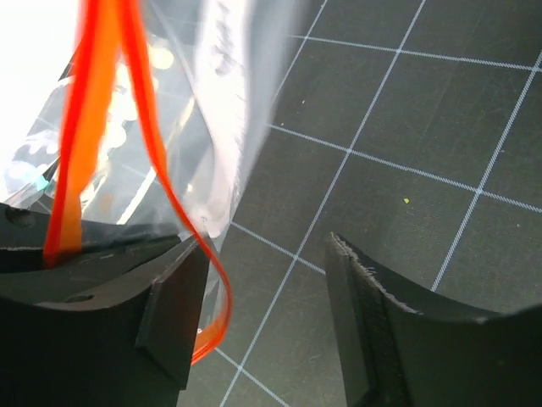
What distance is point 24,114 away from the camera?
583 millimetres

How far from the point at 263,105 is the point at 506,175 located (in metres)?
0.232

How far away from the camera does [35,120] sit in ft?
1.818

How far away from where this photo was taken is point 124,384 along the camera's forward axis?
71 millimetres

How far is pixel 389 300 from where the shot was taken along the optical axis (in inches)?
2.97

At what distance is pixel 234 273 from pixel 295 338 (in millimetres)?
83

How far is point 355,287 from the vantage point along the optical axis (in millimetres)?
100

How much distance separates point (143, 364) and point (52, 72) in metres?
0.676

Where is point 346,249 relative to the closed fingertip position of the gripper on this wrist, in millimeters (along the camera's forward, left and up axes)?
(-28, -30, 1)

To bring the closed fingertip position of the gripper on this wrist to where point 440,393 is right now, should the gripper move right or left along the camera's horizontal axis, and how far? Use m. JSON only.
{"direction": "right", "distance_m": 0.032}

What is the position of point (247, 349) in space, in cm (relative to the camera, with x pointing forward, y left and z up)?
(28.9, 2.2, -12.8)

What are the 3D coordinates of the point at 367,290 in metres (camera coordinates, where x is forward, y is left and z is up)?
(0.088, -0.025, -0.023)

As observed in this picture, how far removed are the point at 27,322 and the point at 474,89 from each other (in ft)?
1.056

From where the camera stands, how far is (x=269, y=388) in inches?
10.70

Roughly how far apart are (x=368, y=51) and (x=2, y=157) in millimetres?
583

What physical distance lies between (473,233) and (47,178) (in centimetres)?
49.1

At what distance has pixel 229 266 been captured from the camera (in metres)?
0.320

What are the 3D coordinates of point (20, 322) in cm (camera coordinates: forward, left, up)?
(4.3, 3.3, -1.6)

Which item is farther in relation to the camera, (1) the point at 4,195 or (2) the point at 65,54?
(2) the point at 65,54

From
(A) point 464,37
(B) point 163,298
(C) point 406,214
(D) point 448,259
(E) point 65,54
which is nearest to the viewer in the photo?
(B) point 163,298

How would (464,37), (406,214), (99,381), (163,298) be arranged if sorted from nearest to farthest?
1. (99,381)
2. (163,298)
3. (406,214)
4. (464,37)

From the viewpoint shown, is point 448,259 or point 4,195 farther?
point 4,195

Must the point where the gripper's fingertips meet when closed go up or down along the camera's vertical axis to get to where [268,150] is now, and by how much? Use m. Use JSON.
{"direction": "up", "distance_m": 0.072}

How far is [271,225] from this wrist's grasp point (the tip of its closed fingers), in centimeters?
16.5

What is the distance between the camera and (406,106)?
292mm

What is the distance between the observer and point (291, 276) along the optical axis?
0.292m

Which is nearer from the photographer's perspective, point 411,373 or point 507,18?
point 411,373
